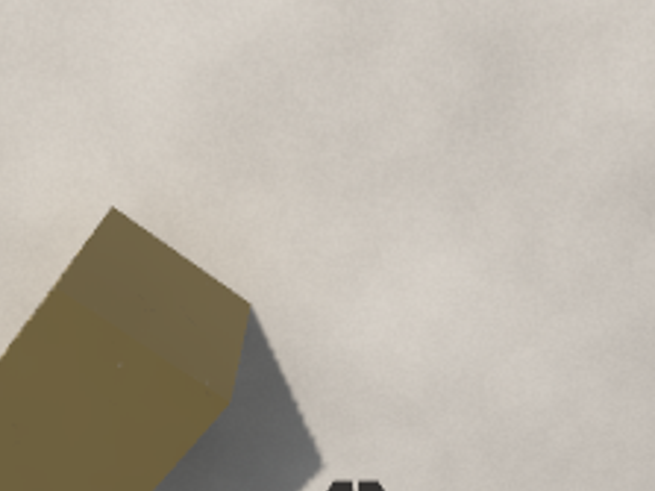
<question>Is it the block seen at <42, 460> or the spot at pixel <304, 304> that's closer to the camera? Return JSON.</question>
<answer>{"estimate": "block seen at <42, 460>"}</answer>
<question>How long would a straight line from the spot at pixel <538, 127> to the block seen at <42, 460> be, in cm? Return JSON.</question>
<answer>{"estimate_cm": 10}</answer>
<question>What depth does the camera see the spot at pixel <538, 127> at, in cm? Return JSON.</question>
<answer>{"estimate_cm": 16}</answer>
